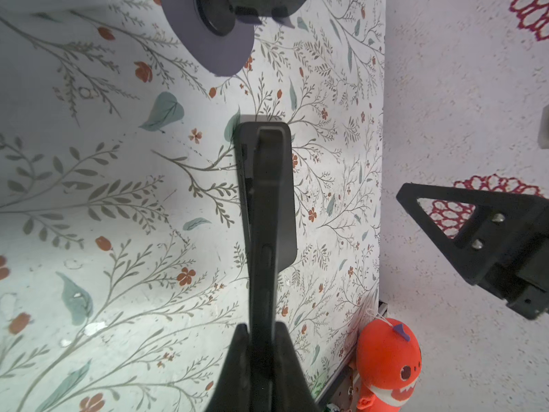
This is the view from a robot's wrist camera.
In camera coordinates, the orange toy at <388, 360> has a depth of 0.39 metres.
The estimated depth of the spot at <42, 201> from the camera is 0.11 metres.
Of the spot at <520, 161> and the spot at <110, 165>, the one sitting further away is the spot at <520, 161>.
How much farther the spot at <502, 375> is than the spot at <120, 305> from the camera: 0.32 metres.
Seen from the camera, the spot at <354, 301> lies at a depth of 0.43 metres.
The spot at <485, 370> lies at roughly 0.48 metres from the camera.
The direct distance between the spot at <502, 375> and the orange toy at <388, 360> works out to 0.26 metres.
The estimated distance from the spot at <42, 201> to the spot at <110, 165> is 0.04 metres.
